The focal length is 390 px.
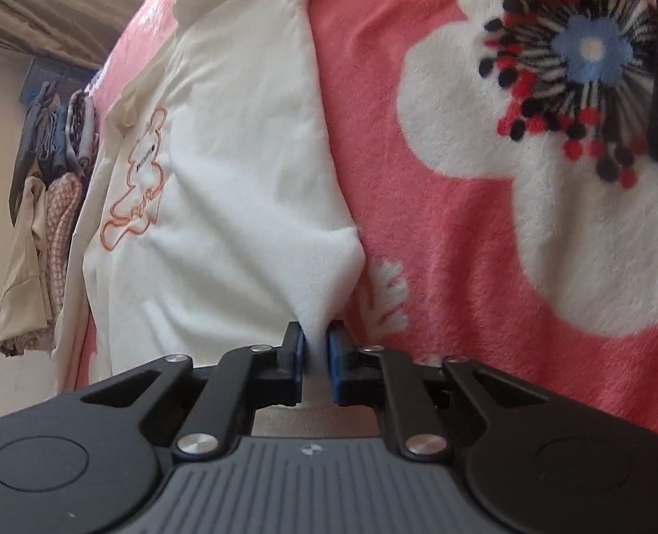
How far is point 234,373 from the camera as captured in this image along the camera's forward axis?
8.3cm

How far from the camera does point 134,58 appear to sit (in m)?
0.563

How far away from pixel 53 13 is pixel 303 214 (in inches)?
76.03

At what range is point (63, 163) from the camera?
2.021 ft

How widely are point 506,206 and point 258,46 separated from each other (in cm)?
24.3

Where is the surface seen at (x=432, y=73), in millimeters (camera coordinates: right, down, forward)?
(55, -100, 181)

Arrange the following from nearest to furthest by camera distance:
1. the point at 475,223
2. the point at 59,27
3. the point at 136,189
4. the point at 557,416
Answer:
the point at 557,416 → the point at 475,223 → the point at 136,189 → the point at 59,27

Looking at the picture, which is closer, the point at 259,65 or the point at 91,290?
the point at 259,65

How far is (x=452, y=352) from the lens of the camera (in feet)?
0.520

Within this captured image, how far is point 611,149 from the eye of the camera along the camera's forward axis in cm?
12.1

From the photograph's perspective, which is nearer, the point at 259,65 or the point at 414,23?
the point at 414,23

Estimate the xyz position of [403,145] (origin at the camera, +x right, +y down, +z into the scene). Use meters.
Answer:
(0.038, -0.061, 0.188)

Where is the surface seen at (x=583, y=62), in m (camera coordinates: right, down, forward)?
(0.114, -0.088, 0.127)

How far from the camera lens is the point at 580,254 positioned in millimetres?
129

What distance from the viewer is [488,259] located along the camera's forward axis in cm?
15.3

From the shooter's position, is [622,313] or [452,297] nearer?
[622,313]

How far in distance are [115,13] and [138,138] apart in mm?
1521

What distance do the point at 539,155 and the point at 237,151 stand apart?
18.2cm

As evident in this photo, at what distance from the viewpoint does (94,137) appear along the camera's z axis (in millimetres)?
670

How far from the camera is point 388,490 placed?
0.166 ft

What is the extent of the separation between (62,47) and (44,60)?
0.352 ft

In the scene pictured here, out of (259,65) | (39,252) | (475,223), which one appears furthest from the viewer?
(39,252)

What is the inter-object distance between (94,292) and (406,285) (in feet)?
1.383
